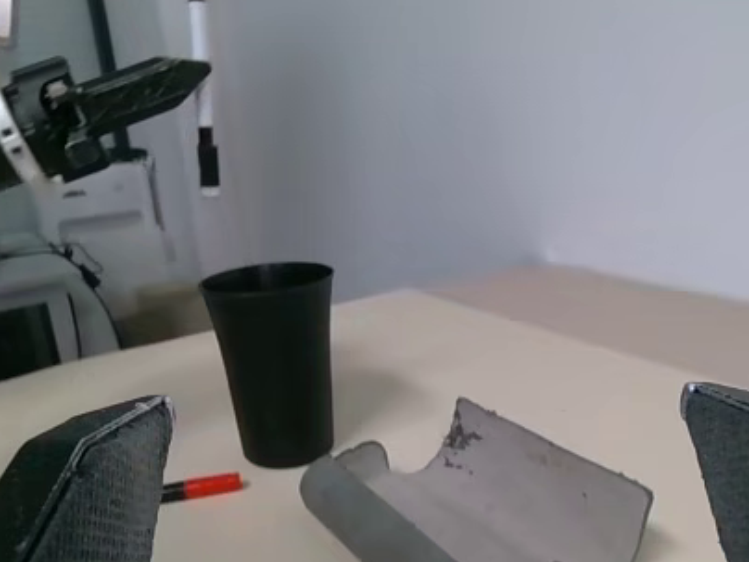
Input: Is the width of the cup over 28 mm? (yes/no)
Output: Yes
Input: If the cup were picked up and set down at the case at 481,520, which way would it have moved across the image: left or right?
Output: Right
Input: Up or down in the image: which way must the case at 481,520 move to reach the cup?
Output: Up
